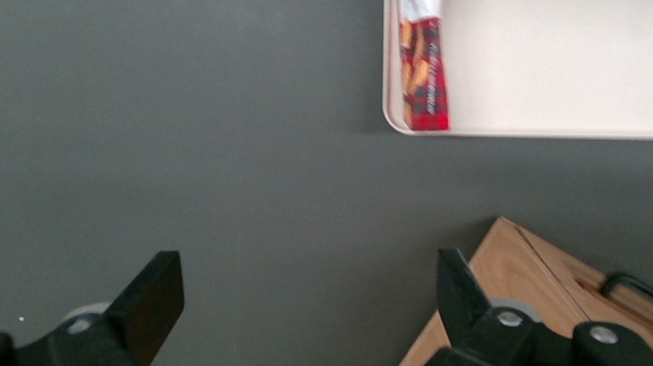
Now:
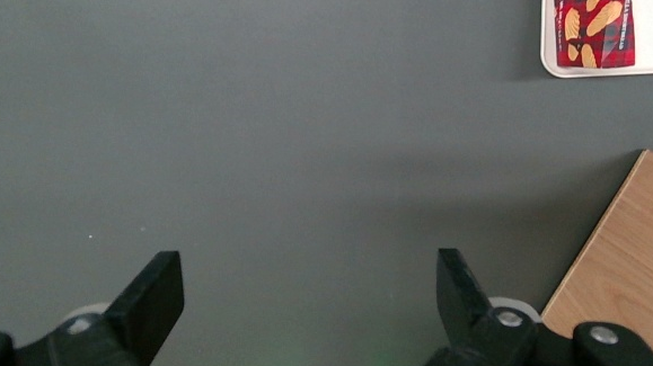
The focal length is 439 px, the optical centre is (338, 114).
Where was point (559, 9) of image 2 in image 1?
[401, 60]
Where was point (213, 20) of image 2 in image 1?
[61, 53]
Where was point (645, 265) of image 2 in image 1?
hidden
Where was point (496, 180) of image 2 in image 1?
[341, 236]
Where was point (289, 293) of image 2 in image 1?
hidden
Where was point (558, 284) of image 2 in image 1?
[408, 353]
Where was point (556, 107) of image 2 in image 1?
[404, 164]
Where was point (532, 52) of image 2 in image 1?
[376, 104]
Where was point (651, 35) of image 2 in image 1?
[506, 93]
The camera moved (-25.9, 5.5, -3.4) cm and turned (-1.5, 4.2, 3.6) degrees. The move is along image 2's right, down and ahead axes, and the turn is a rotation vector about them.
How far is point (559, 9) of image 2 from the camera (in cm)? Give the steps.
Same point in image 1: (401, 60)
Lens distortion: small
Without the rotation = (401, 60) rotated by (1.5, -4.2, -3.6) degrees = (365, 46)
Shift in x = 365 - 559 = -194 px
Pixels from centre = 365 - 338 = 27 px
Depth = (focal length × move right - pixels from centre × move ahead) / shift = (439 × (-25.9) - 27 × (-3.4)) / (-194) = (-11370.1 - (-91.8)) / (-194) = -11278.3 / (-194) = 58.1 cm
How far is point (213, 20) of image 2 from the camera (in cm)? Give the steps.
Same point in image 1: (61, 53)
Lens distortion: small
Without the rotation = (61, 53) rotated by (1.5, -4.2, -3.6) degrees = (9, 57)
Shift in x = 9 - 213 = -204 px
Pixels from centre = 9 - 338 = -329 px
Depth = (focal length × move right - pixels from centre × move ahead) / shift = (439 × (-25.9) - (-329) × (-3.4)) / (-204) = (-11370.1 - 1118.6) / (-204) = -12488.7 / (-204) = 61.2 cm
